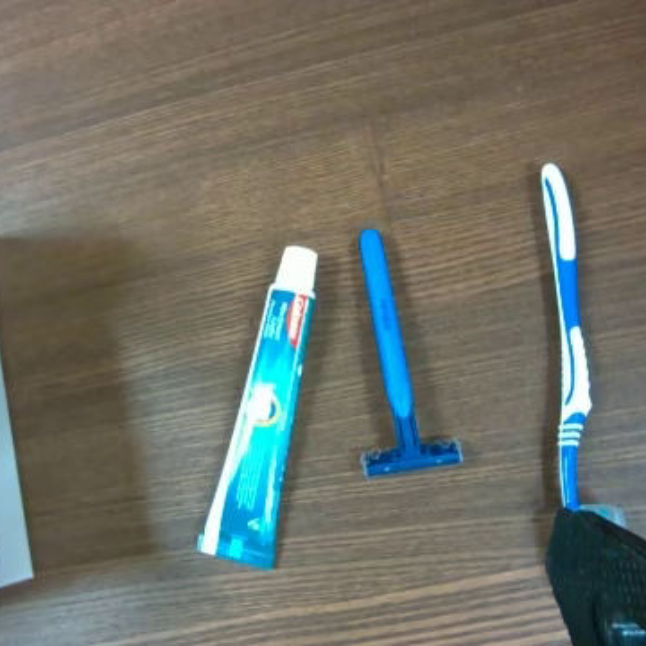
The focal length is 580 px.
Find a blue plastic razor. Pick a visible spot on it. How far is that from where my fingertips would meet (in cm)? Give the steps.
Where the fingertips would meet: at (283, 535), depth ≈ 9.5 cm
Blue plastic razor: at (417, 454), depth ≈ 24.7 cm
Forward = object depth − fingertip depth = 24.7 − 9.5 = 15.2 cm
Right of the fingertips ≈ 5.6 cm
Down from the fingertips ≈ 2.2 cm
Total distance = √(forward² + right² + down²) = √(15.2² + 5.6² + 2.2²) = 16.3 cm
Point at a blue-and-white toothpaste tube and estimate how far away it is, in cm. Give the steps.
Location: (237, 537)
Opposite edges: (235, 559), (286, 247)
Apparent size = √((286 − 235)² + (559 − 247)²) = 316 px
Real size ≈ 14.3 cm
Depth = focal length × real size / apparent size = 580 × 14.3 / 316 = 26.2 cm
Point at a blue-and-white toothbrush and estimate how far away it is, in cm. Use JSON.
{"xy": [555, 196], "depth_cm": 26.6}
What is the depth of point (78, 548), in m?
0.276
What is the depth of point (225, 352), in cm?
28.6
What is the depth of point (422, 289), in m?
0.277
